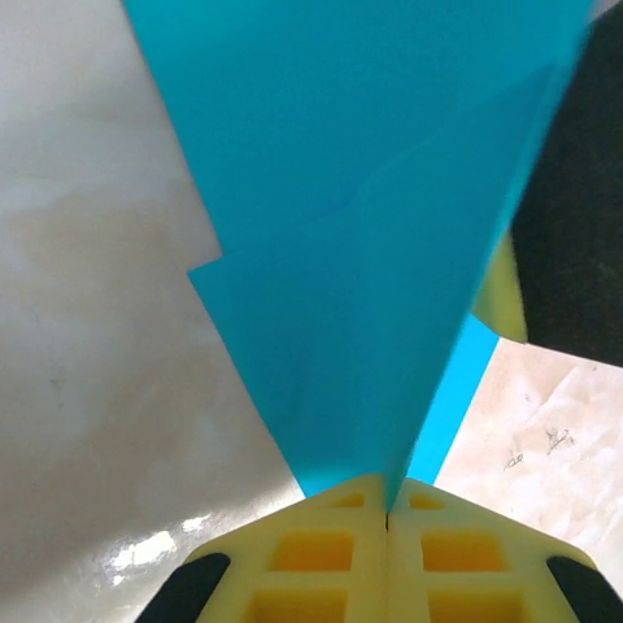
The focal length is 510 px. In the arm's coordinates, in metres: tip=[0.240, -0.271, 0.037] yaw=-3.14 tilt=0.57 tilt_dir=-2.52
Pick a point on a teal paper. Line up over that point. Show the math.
Teal paper: at (284, 90)
Where the gripper would land: (359, 474)
Gap right in the image ≈ -0.014 m
Gap up in the image ≈ 0.075 m
Image right, in the arm's axes = (cos(yaw), sin(yaw)) = (cos(-3.14), sin(-3.14)) = (-1.000, -0.002)
Image up, in the arm's axes = (-sin(yaw), cos(yaw)) = (0.002, -1.000)
Move = gap right × image right + gap up × image up = -0.014 × (-1.000, -0.002) + 0.075 × (0.002, -1.000) = (0.014, -0.075) m
Goal = tip + move = (0.240, -0.271) + (0.014, -0.075) = (0.254, -0.346) m
Length of the move = √(0.014² + (-0.075)²) = 0.076 m
Lined up before moving (within 0.02 m)? 0.076 ≥ 0.02, so no
